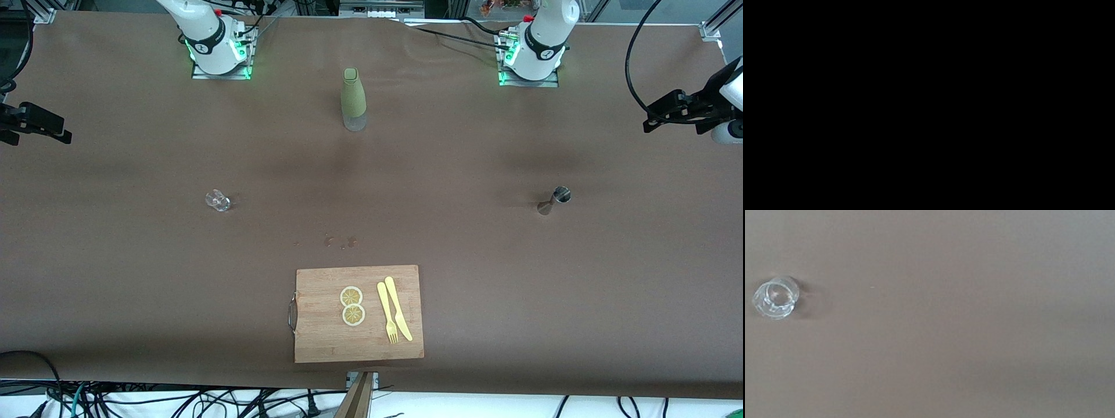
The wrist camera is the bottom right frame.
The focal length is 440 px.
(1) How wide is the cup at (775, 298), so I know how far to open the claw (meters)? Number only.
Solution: 0.066
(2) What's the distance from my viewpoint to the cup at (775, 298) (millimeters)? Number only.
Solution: 597
